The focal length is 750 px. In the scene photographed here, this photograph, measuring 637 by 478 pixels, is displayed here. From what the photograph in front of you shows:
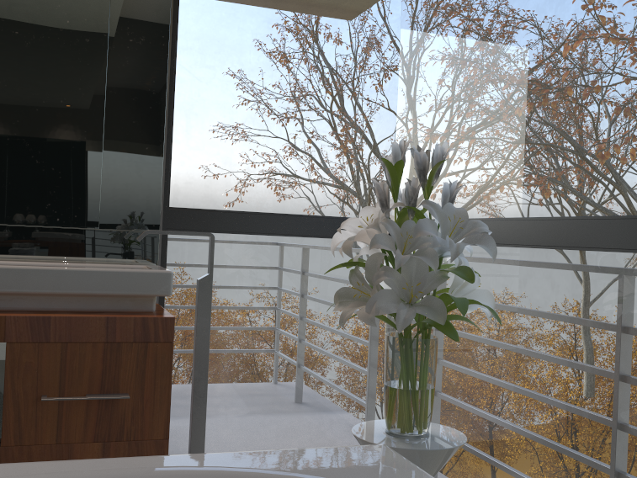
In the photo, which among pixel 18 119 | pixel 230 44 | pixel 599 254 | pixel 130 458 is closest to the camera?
pixel 130 458

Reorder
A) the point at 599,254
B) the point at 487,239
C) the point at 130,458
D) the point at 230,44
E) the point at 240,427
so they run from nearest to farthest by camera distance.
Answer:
1. the point at 130,458
2. the point at 487,239
3. the point at 599,254
4. the point at 230,44
5. the point at 240,427

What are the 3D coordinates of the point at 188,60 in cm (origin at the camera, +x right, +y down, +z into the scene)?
(-95, -132, 548)

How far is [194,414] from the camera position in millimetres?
2664

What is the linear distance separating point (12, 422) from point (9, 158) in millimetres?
957

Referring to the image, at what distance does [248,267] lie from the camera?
9.04 meters

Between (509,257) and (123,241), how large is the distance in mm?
2421

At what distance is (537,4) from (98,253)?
3010mm

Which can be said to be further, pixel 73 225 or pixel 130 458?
pixel 73 225

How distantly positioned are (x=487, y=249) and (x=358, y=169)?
21.4m

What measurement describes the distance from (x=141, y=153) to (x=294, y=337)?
5.97 m

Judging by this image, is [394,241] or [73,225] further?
[73,225]

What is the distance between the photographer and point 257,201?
218 inches

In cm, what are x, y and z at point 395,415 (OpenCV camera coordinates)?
(20, 46, 195)

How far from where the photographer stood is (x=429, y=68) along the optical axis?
5365 mm

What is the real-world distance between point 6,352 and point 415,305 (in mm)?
1272

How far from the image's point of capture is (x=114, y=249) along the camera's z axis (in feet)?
9.30

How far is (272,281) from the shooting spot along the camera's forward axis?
5501 mm

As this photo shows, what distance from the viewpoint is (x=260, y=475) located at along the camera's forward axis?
4.98 ft

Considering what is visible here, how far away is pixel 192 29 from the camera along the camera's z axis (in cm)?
559

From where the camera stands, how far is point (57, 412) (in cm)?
234

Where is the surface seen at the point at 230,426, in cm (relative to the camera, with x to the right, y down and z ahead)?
(-92, 196, 785)

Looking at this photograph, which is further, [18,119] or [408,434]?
[18,119]
